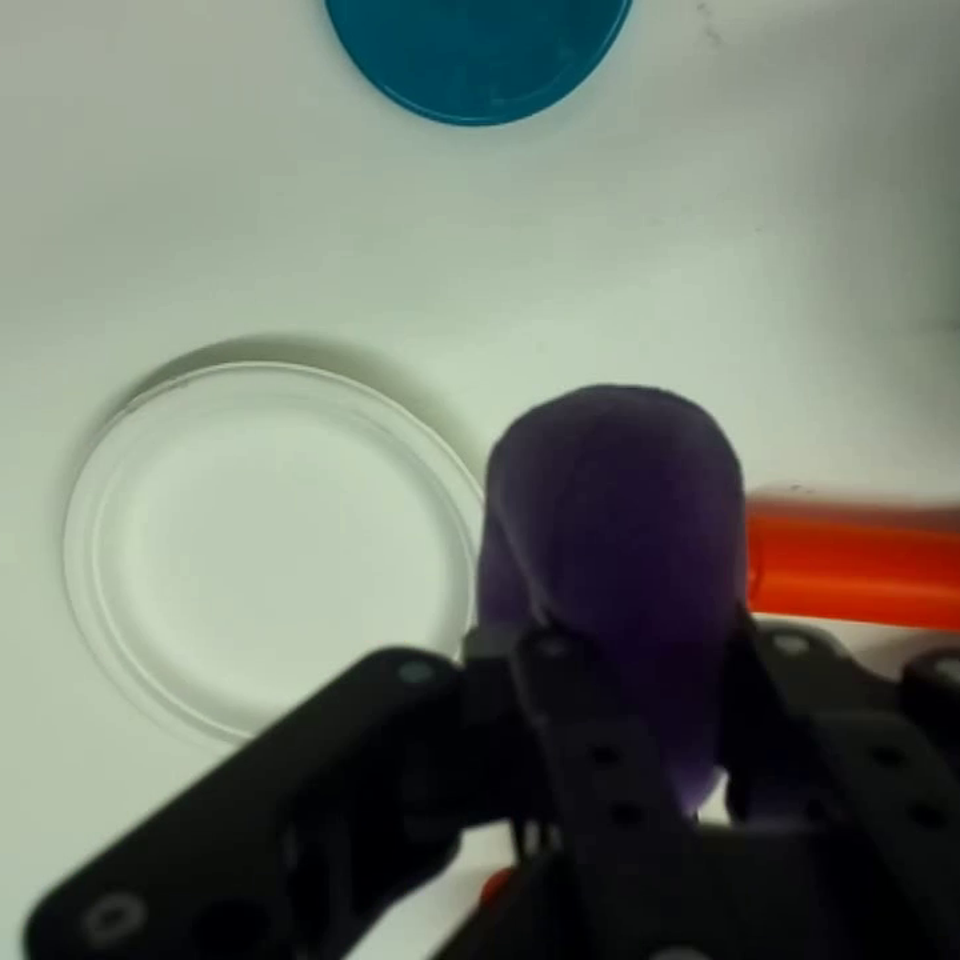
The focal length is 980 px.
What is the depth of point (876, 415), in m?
0.350
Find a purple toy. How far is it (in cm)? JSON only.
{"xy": [612, 558], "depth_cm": 13.5}
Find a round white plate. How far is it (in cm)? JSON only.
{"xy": [280, 504], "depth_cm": 38.6}
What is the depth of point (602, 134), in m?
0.325
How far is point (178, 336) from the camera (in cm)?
36.7
